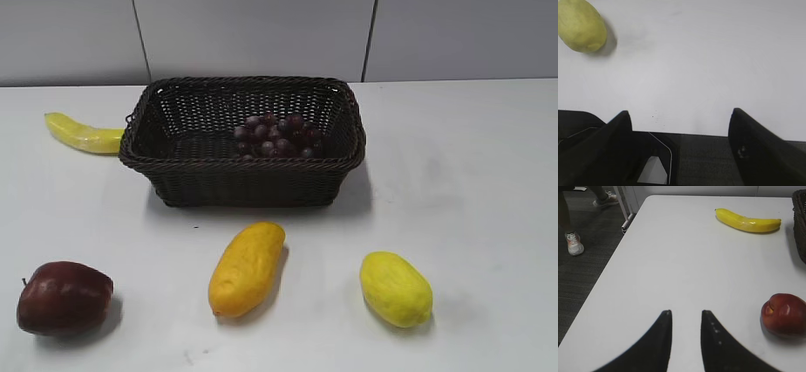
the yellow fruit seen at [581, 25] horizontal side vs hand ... left
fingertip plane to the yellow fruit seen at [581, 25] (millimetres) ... 159
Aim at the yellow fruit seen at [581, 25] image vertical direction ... up
